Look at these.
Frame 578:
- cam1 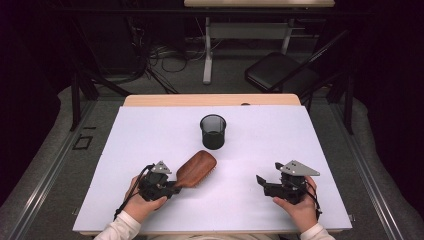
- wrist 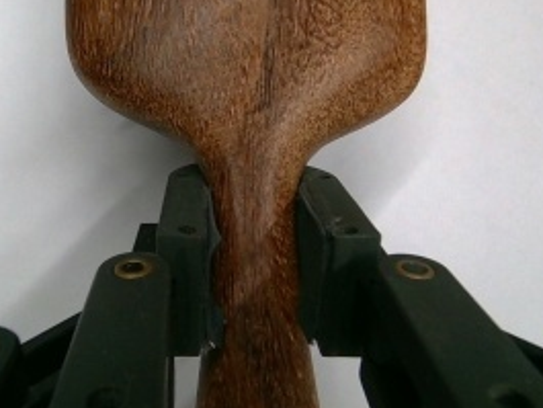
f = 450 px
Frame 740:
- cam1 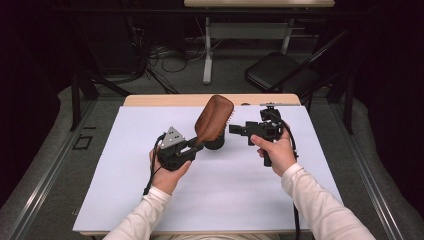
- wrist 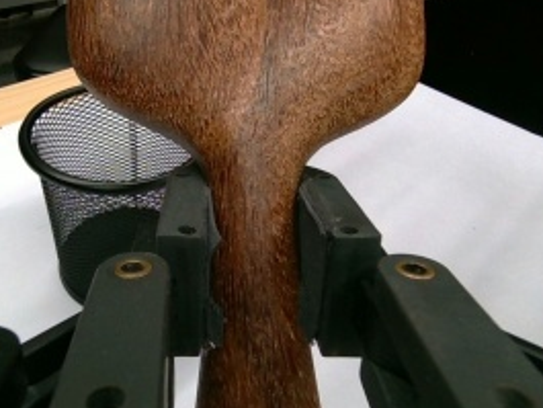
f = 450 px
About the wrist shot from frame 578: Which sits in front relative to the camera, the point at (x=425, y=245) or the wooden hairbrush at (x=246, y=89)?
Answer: The wooden hairbrush at (x=246, y=89), by the look of it.
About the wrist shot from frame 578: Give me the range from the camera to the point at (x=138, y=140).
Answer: Roughly 13.0 cm from the viewpoint.
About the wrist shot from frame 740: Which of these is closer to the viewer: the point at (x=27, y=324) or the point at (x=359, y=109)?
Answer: The nearer one is the point at (x=359, y=109).
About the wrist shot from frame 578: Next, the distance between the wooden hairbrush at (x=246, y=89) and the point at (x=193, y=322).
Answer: I'd say 4.4 cm.
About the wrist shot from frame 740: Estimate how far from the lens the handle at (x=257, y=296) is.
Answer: The depth is 8.7 cm.
